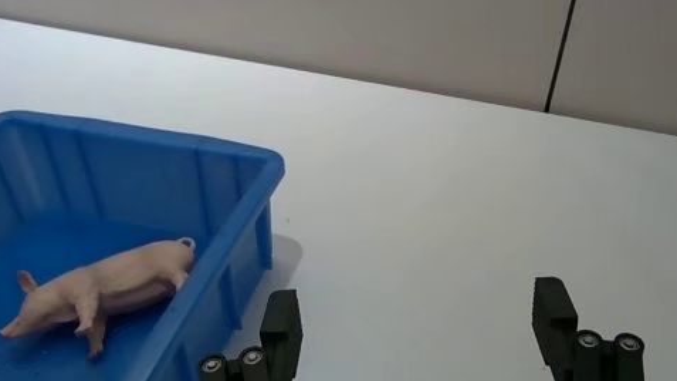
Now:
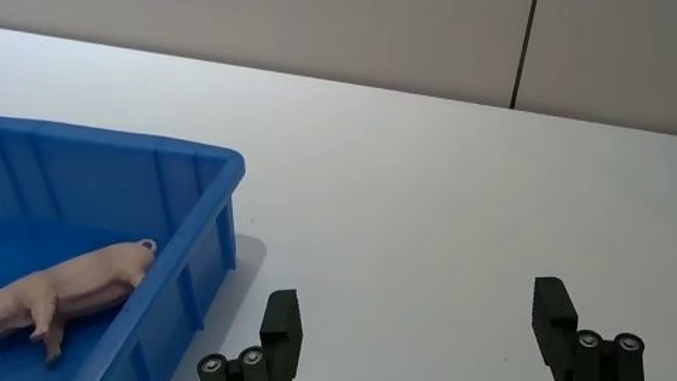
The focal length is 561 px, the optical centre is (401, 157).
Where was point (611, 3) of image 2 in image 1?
[653, 6]
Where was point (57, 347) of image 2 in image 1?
[100, 343]
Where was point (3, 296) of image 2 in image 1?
[49, 290]
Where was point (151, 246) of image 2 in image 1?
[190, 244]
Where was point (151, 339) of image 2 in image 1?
[193, 338]
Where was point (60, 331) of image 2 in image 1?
[102, 327]
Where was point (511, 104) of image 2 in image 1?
[546, 108]
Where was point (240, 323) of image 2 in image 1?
hidden
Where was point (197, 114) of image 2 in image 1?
[234, 113]
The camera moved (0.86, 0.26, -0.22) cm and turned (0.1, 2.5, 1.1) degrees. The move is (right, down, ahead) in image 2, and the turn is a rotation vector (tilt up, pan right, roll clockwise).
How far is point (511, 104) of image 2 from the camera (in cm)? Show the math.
Same point in image 1: (546, 108)
Lens distortion: small
With the camera's turn undone = (546, 108) rotated by (-0.1, -2.5, -1.1) degrees = (519, 107)
Disparity in x = 519 - 511 = 8 px, too small to triangulate
Depth: about 53.6 cm
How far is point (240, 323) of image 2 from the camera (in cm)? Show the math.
Same point in image 1: hidden, so can't triangulate
Depth: about 30.2 cm
